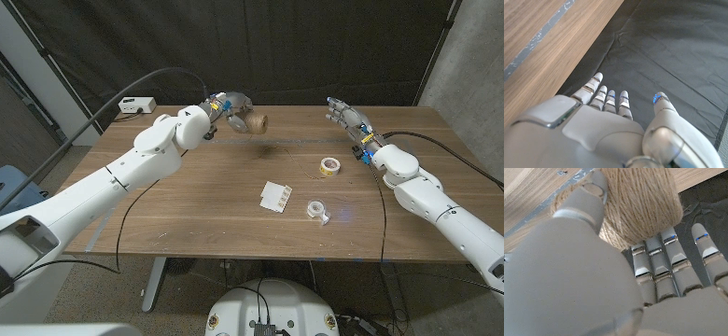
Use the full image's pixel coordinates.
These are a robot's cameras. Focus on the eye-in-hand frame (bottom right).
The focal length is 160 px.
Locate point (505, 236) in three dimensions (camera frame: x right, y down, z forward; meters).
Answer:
(-0.381, -0.049, 0.658)

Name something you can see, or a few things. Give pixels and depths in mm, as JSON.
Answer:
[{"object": "wrapped tube", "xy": [638, 196], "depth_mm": 117}]

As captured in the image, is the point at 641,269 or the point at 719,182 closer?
the point at 641,269

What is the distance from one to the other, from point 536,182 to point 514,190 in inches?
2.38

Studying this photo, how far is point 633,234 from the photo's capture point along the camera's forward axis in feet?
0.418

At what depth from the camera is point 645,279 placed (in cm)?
12.0

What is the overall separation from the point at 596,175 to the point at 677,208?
62mm

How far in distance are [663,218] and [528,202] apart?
432 mm

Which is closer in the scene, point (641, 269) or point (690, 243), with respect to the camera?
point (641, 269)

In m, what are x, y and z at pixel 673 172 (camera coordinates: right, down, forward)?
(0.148, -0.185, 0.393)

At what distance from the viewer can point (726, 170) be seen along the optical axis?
0.403 metres

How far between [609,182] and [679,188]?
0.418m

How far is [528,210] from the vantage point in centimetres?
50.0

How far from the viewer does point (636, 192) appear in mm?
117

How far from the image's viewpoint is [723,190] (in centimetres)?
40.0

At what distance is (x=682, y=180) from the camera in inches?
16.69

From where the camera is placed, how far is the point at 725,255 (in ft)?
1.225
